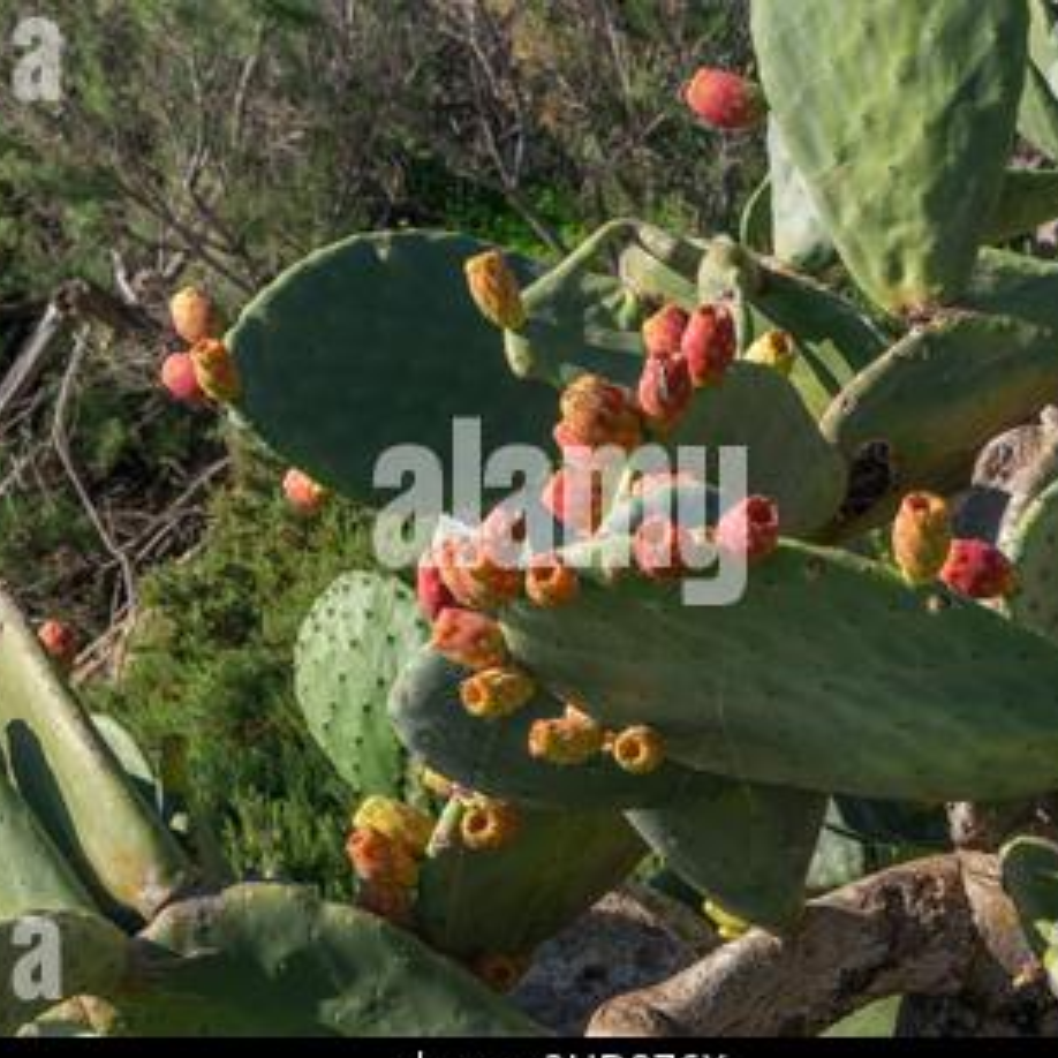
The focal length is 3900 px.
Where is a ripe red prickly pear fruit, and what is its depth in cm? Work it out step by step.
Pixel: (921, 537)
Opposite edges: (917, 586), (924, 492)
Apparent size = √((924 − 917)² + (586 − 492)²) = 94 px
Real size ≈ 5.8 cm
Distance from the camera = focal length × real size ÷ apparent size = 3900 × 5.8 ÷ 94 = 240.6 cm
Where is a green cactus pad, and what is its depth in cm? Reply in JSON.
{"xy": [855, 686], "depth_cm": 250.4}
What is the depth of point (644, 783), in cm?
258.5
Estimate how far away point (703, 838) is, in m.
2.596
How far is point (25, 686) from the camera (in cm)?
275.3
